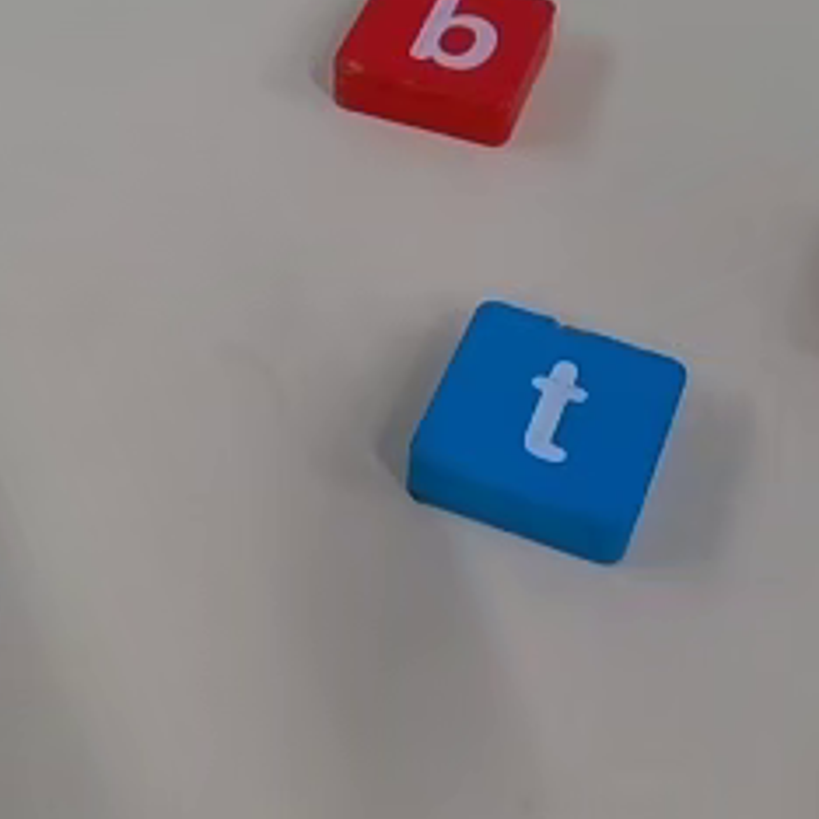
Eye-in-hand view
Before I pick it up, is the blue block at (547, 418) wider than 6 cm? Yes or no? Answer: no
Say the depth of the blue block at (547, 418). Report lengths in cm. No need to be exact. Answer: 18 cm
